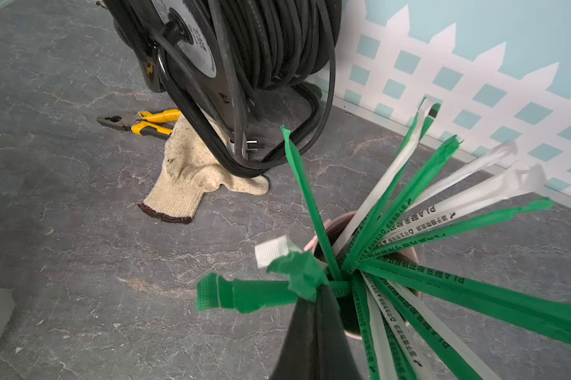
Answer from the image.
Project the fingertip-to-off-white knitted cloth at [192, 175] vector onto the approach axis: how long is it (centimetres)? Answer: roughly 26.6 centimetres
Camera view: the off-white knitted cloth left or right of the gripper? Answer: left
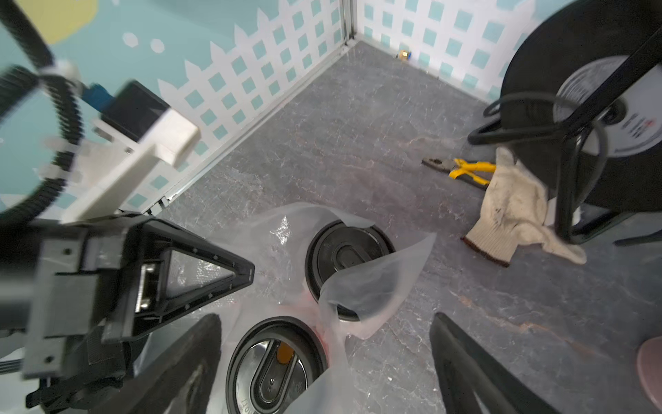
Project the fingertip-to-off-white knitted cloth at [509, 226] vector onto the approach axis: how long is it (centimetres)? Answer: roughly 25.1 centimetres
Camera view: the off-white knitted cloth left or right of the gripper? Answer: right
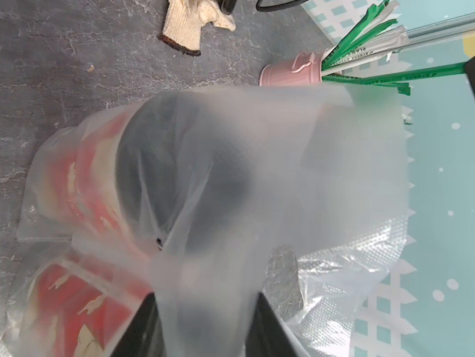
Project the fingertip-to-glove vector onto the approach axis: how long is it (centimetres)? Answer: roughly 37.5 centimetres
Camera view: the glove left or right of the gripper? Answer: left
